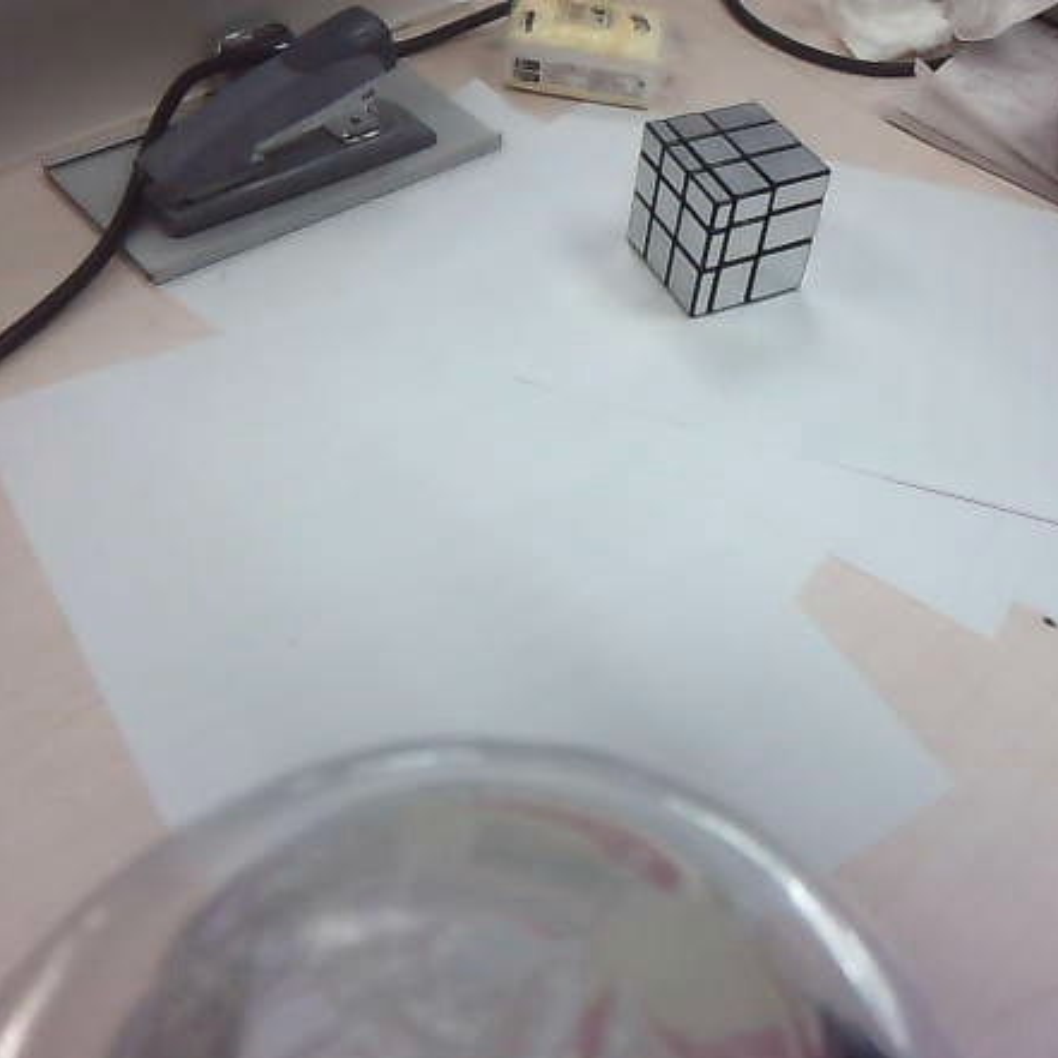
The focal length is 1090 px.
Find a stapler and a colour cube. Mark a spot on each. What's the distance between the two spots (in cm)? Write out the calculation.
Stapler: at (303, 121), depth ≈ 46.7 cm
Colour cube: at (730, 185), depth ≈ 43.2 cm
Difference across the image ≈ 18.3 cm
Depth difference = 46.7 − 43.2 = 3.5 cm
Straight-line distance = √(difference across the image² + depth difference²) = √(18.3² + 3.5²) = 18.6 cm
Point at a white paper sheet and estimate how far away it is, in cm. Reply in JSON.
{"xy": [325, 557], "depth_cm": 37.2}
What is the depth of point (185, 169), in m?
0.443
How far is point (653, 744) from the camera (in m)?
0.344
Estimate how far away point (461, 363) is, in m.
0.436
